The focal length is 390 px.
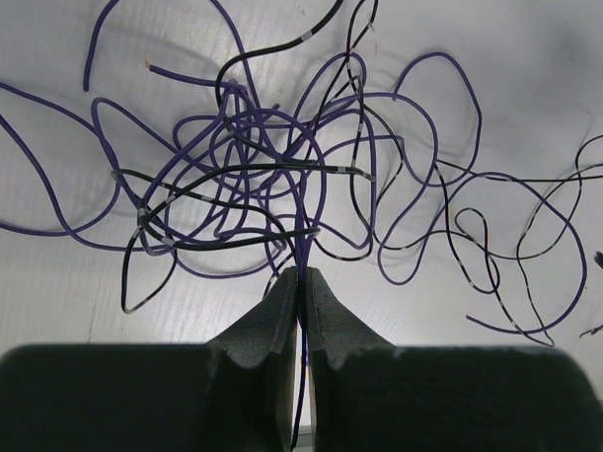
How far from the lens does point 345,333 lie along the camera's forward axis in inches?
3.23

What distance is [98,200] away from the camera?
17.2cm

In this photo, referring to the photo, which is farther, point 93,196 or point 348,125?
point 348,125

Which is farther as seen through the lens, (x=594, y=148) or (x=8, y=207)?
(x=594, y=148)

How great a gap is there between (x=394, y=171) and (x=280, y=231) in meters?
0.075

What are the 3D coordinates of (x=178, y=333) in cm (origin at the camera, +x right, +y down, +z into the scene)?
(-7.3, 6.3, 22.1)

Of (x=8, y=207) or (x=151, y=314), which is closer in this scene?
(x=8, y=207)

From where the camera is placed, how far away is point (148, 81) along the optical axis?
157 mm

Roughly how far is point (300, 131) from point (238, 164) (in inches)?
1.35

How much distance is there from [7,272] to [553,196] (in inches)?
13.35

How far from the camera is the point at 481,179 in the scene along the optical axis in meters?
0.245

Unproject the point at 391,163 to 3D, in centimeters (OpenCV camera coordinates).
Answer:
(4.9, -3.5, 21.6)

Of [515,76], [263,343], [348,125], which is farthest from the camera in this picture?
[515,76]

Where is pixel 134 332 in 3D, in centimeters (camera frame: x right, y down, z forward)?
(-9.4, 6.0, 21.1)

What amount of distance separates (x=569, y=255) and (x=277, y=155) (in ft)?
0.922

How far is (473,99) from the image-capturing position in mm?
215

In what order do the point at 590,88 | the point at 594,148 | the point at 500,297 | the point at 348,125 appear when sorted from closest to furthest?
1. the point at 348,125
2. the point at 590,88
3. the point at 594,148
4. the point at 500,297

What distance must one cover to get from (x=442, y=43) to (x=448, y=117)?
0.040 meters

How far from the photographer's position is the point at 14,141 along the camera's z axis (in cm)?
15.1

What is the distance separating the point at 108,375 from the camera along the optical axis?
0.098ft

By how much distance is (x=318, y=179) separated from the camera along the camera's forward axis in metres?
0.205

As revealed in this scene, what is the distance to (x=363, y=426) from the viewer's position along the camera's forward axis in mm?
28
